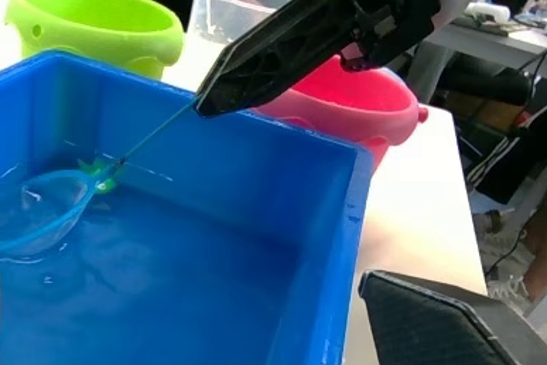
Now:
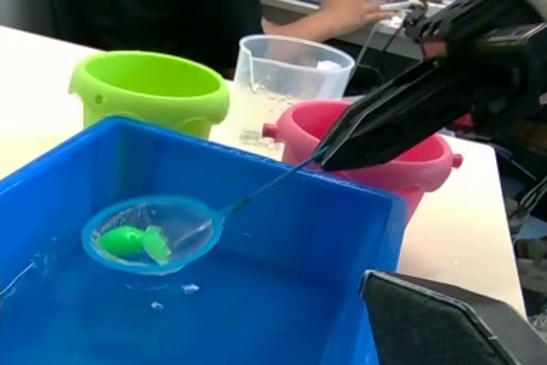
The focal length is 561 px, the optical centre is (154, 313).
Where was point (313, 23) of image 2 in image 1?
out of view
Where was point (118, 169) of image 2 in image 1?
[58, 110]
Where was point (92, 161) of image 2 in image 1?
[28, 98]
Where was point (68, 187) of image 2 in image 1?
out of view
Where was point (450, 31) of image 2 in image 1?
out of view
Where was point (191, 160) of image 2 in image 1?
[140, 102]
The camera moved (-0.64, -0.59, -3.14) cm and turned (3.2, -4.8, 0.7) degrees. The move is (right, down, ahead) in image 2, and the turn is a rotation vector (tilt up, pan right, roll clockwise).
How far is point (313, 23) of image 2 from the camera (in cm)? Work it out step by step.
In image 1: out of view, so can't triangulate
Estimated depth: about 98.6 cm
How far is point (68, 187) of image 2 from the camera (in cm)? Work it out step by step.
In image 1: out of view, so can't triangulate
Estimated depth: about 33.7 cm
